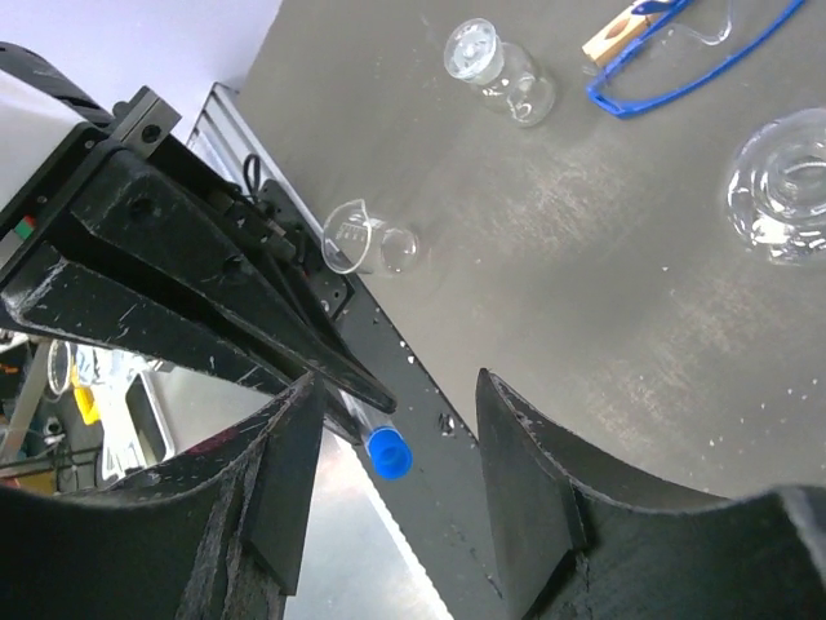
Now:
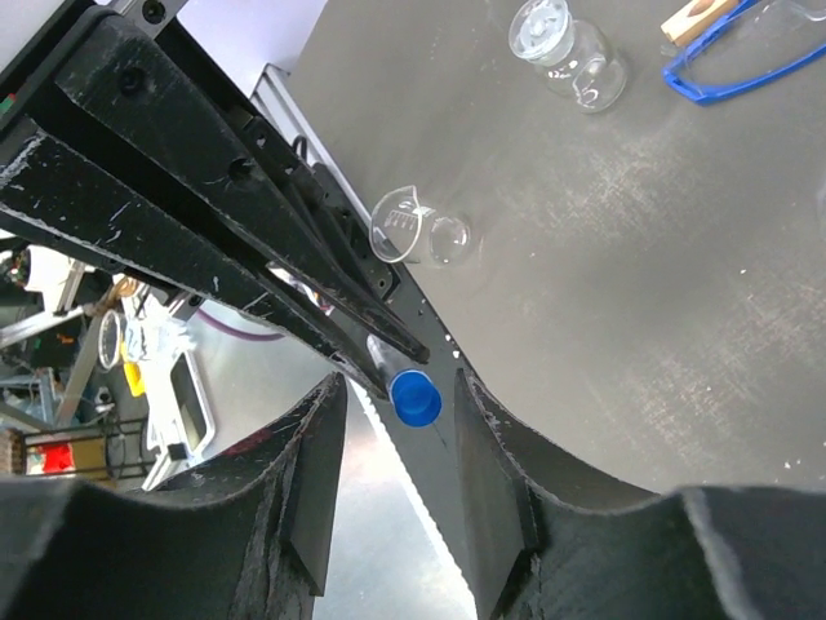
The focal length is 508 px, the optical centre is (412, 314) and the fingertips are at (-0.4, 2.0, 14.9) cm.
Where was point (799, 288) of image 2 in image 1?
[713, 282]
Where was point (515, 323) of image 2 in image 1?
[465, 326]
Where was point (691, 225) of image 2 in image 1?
[618, 228]
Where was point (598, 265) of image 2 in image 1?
[538, 268]
